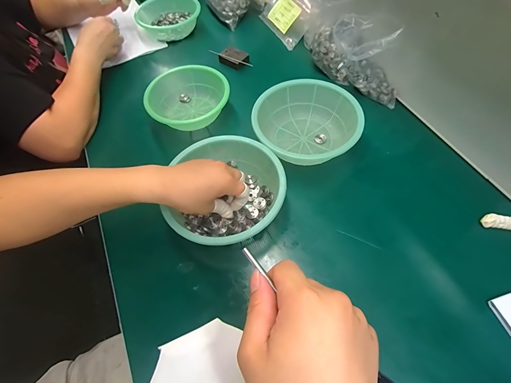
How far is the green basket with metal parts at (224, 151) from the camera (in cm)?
44.6
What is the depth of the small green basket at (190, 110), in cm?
57.8
